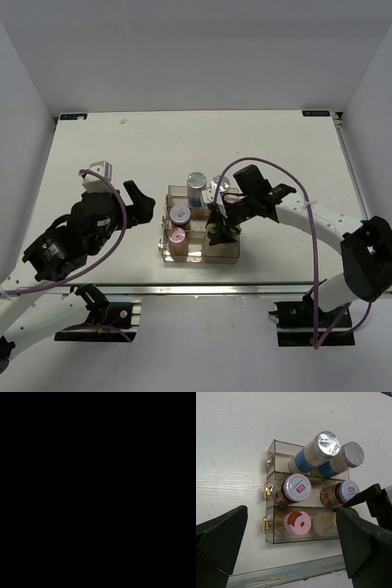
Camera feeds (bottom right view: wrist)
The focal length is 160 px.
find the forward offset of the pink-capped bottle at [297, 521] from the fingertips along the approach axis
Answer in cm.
7.2 cm

